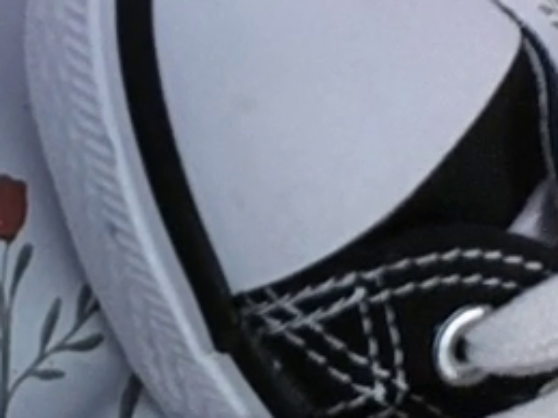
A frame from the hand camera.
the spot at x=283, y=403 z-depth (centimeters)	8.0
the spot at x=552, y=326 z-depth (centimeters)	7.9
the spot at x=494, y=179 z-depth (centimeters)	9.1
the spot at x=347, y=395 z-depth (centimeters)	7.9
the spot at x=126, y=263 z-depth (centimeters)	8.2
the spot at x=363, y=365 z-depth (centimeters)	7.8
